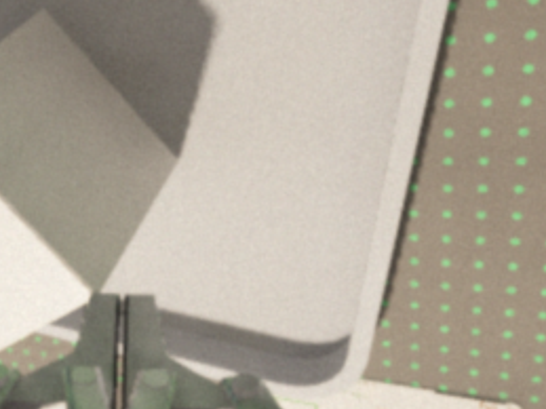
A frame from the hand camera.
Query: Depth-wise, which is further back, the box at (7, 190) or the spot at pixel (456, 254)? Reply in plain English.
Result: Of the pair the box at (7, 190) and the spot at pixel (456, 254), the one farther out is the spot at pixel (456, 254).
Query: Find which of the tray at (203, 62) and the spot at pixel (424, 7) lies farther from the camera. Reply in plain English.
Result: Seen from the camera, of the tray at (203, 62) and the spot at pixel (424, 7) the further one is the tray at (203, 62).
Query: Camera distance of the spot at pixel (47, 192)? In millimeters, please. Reply in plain English.
Result: By my estimate, the spot at pixel (47, 192) is 182 mm from the camera.
Query: please estimate depth for the spot at pixel (98, 207)
In millimeters, please. Reply in plain English.
Result: By my estimate, the spot at pixel (98, 207) is 196 mm from the camera.
Query: Distance, the box at (7, 190) to the tray at (203, 62)? In millimeters, please. Reply in plain English.
Result: The vector from the box at (7, 190) to the tray at (203, 62) has a length of 75 mm.
Query: How far does the spot at pixel (464, 165) lie from the point of view of this shot? In millimeters, please. Reply in plain English.
Result: The camera is separated from the spot at pixel (464, 165) by 225 mm.
Query: Give the depth of the spot at pixel (205, 163) relative to the camera. In millimeters, please. Reply in plain English.
Result: The depth of the spot at pixel (205, 163) is 238 mm.
Query: Between the spot at pixel (205, 163) and the spot at pixel (98, 207), what's the distance? In millimeters, please. Reply in plain English.
Result: The distance of the spot at pixel (205, 163) from the spot at pixel (98, 207) is about 51 mm.
